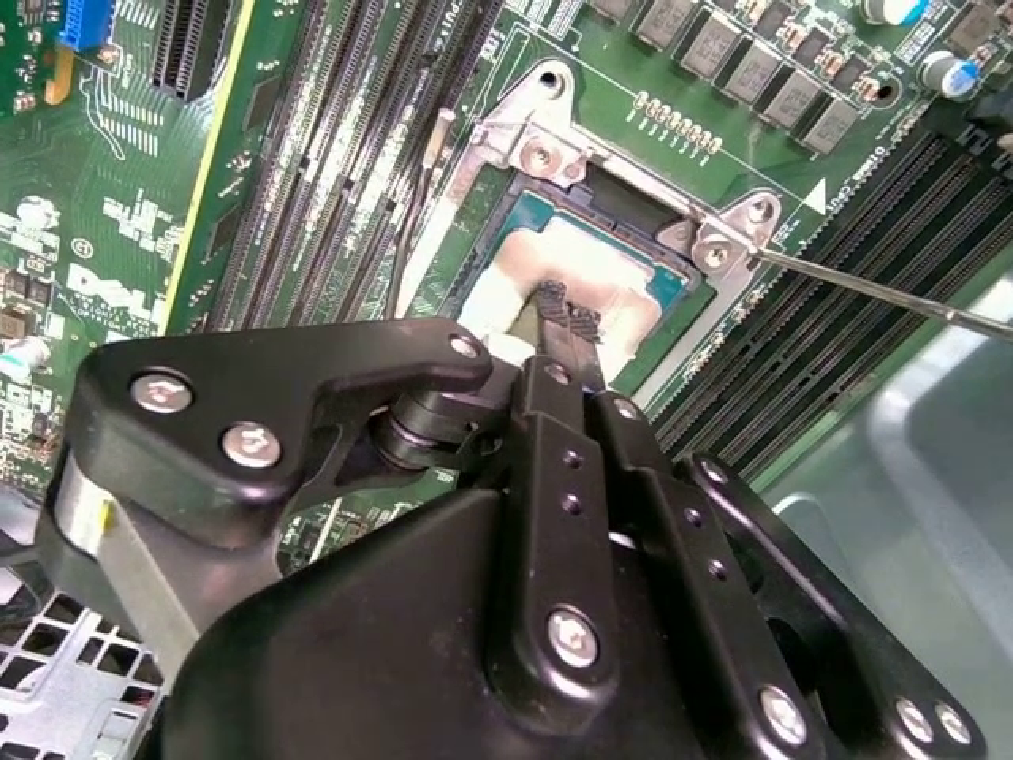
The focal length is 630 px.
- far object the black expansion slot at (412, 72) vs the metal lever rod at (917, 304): the black expansion slot
